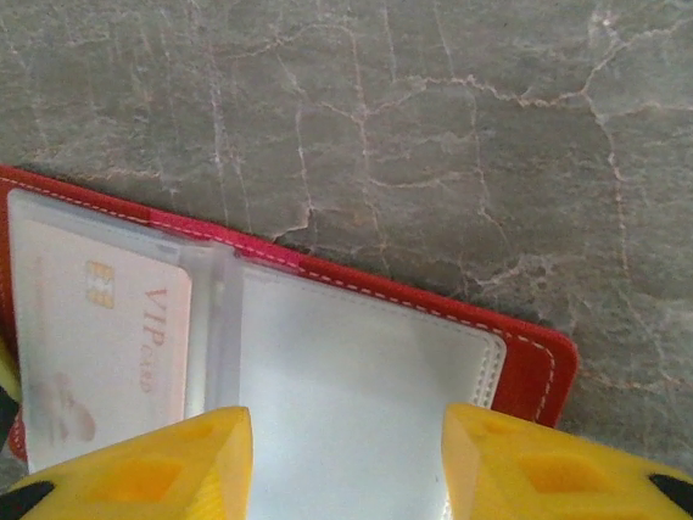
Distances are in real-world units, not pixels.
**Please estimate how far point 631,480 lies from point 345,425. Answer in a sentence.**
The estimated distance from point 345,425 to point 631,480 is 6.3 cm.

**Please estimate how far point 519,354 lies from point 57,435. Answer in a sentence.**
The estimated distance from point 57,435 to point 519,354 is 13.5 cm.

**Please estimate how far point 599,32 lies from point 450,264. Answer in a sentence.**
The estimated distance from point 450,264 to point 599,32 is 4.8 cm.

